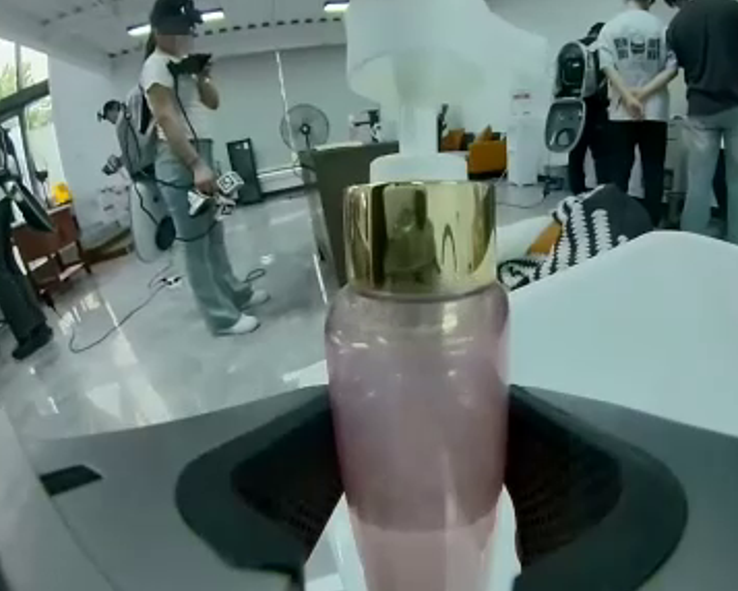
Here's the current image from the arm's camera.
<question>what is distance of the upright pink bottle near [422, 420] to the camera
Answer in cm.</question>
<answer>about 7.5 centimetres</answer>
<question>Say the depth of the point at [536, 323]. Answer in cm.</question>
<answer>about 35.4 centimetres</answer>
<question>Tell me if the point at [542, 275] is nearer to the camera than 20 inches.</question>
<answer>no</answer>
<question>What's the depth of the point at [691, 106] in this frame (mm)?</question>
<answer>about 847 millimetres</answer>
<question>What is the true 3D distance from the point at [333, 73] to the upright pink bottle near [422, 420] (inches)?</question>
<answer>about 228.0 inches</answer>
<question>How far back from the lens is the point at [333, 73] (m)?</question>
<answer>about 4.464 metres</answer>
